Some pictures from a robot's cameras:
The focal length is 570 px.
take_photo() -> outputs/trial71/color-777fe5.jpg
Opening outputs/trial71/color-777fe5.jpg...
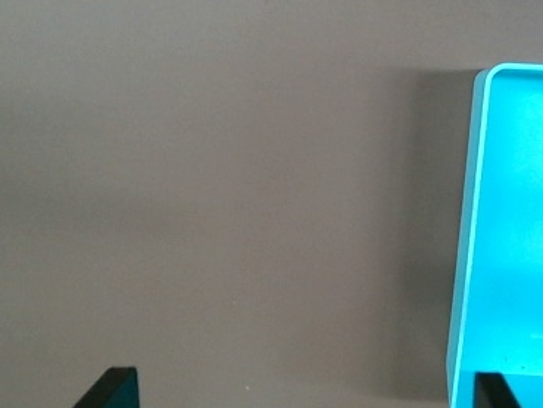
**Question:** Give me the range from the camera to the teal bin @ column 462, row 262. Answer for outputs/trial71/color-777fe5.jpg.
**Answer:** ~45.2 centimeters

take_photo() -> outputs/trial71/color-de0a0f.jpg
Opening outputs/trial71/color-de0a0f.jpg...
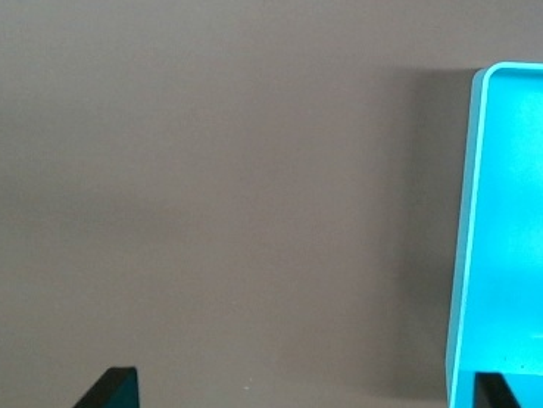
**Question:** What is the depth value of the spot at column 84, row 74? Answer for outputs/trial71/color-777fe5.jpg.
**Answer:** ~53.9 centimeters

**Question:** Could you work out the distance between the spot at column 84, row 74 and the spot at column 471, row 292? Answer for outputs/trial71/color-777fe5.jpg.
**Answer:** ~41.5 centimeters

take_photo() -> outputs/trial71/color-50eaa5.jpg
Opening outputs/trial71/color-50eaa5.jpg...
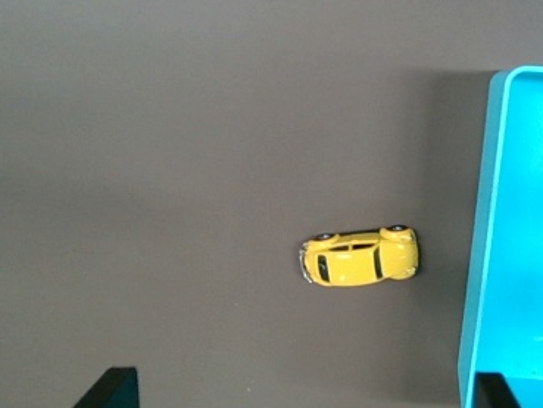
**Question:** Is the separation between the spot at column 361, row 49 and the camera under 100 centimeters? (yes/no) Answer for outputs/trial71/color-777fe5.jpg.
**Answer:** yes

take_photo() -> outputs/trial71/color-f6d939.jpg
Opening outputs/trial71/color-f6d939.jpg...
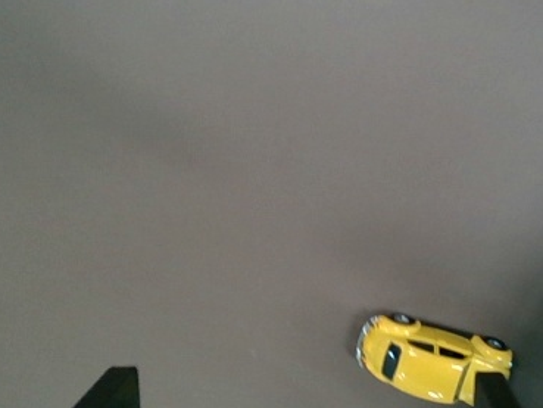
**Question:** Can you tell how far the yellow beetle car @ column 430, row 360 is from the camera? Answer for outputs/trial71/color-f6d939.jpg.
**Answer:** ~36.8 centimeters

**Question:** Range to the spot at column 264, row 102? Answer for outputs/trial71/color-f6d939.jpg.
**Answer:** ~38.1 centimeters

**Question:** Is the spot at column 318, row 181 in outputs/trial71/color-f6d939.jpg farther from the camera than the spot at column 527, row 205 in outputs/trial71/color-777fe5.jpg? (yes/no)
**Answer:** no

